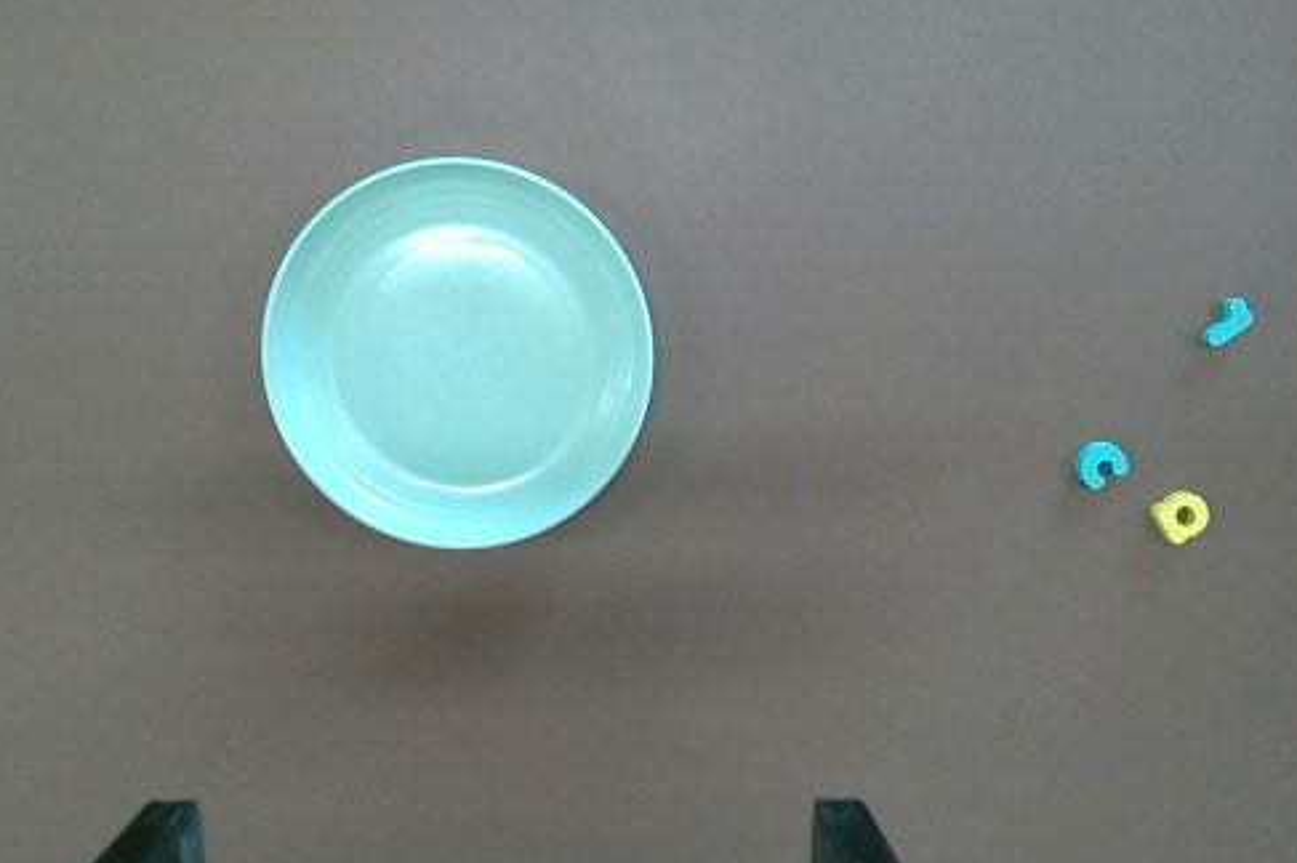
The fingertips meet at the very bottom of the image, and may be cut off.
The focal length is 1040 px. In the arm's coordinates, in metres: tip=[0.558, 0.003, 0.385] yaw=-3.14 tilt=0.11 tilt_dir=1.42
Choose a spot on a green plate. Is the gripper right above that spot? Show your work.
Green plate: pixel (459, 352)
Spot straight below the gripper: (568, 406)
Offset right in the picture ≈ -0.056 m
Offset up in the picture ≈ 0.030 m
Picture right, in the arm's axes = (cos(yaw), sin(yaw)) = (cos(-3.14), sin(-3.14)) = (-1.000, -0.002)
Picture up, in the arm's axes = (-sin(yaw), cos(yaw)) = (0.002, -1.000)
Move = offset right · picture right + offset up · picture up = -0.056 · (-1.000, -0.002) + 0.030 · (0.002, -1.000) = (0.056, -0.030) m
Target = tip + move = (0.558, 0.003) + (0.056, -0.030) = (0.614, -0.027) m
Distance to move = √(0.056² + (-0.030)²) = 0.064 m
Lined up (within 0.02 m)? 0.064 ≥ 0.02, so no
